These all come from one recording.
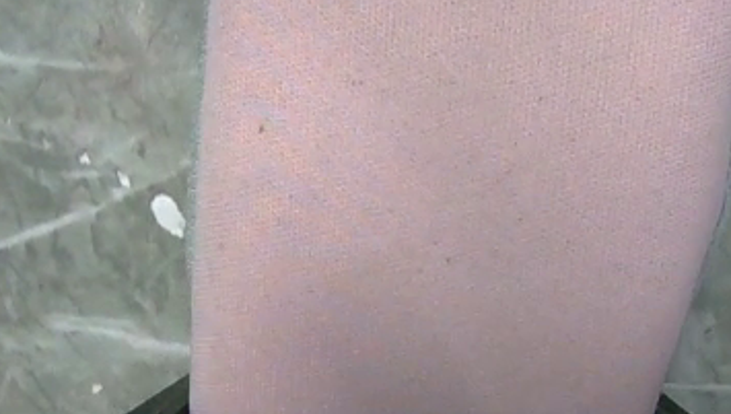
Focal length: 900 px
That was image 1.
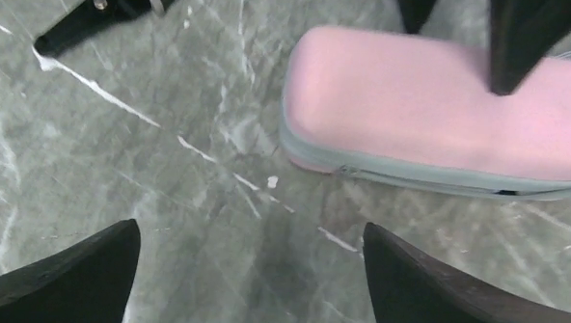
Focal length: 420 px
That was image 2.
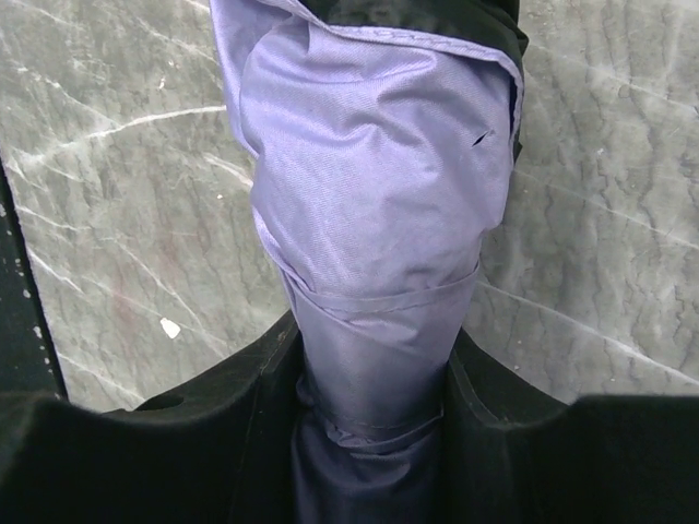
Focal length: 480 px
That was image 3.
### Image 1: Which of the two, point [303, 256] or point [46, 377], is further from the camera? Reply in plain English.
The more distant is point [46, 377].

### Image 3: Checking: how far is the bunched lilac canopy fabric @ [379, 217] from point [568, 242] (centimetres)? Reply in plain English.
I'd say 9.2 cm.

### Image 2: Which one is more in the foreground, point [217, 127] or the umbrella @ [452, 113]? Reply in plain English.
The umbrella @ [452, 113].

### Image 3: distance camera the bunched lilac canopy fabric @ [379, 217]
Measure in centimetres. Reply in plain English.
8.4 cm or so.

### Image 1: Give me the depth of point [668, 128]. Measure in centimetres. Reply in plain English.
Maybe 10.5 cm.

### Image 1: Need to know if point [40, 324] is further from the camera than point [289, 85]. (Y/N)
Y

